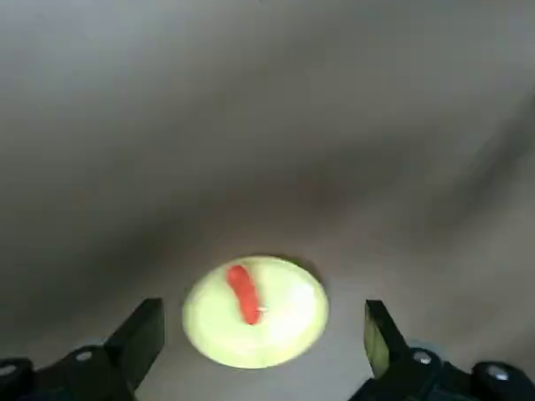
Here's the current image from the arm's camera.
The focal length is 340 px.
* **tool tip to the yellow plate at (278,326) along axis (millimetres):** 300
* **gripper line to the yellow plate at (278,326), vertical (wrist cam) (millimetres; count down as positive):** 173
